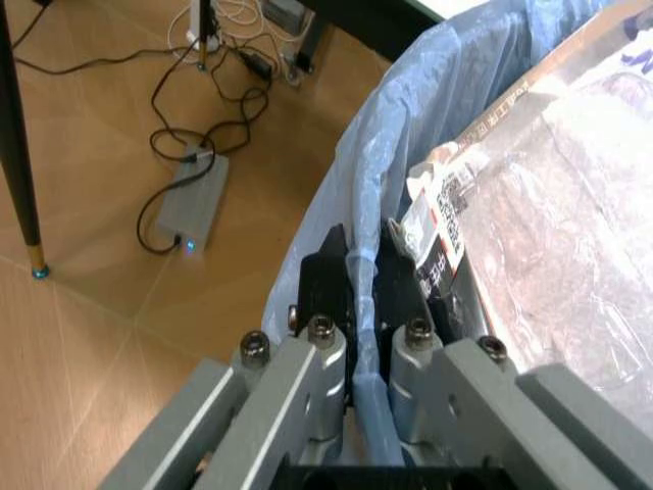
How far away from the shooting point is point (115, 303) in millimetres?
820

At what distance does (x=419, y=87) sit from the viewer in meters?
0.133

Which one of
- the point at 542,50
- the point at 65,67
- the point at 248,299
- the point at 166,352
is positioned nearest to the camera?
the point at 542,50

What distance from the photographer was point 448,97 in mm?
141

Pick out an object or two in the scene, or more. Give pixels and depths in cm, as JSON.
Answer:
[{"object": "light-blue bag", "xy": [429, 133], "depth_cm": 14.6}, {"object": "printed wrapper", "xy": [441, 245], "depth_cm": 13.7}]

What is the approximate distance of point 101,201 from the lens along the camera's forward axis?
36.19 inches

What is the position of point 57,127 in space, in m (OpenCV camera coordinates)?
(-0.791, -0.266, 0.970)

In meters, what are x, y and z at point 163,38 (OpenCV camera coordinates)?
(-0.625, -0.604, 1.270)

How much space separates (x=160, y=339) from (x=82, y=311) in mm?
185

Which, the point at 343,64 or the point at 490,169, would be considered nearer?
the point at 490,169

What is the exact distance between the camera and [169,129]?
110.2cm

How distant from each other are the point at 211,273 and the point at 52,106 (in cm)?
62.9

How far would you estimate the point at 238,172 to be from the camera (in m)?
1.118

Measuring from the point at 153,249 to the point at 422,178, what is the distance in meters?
0.923

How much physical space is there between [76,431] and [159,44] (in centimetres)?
103.7

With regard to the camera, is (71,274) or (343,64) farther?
(343,64)

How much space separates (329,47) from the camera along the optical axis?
161.4cm

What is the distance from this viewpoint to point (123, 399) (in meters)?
0.741
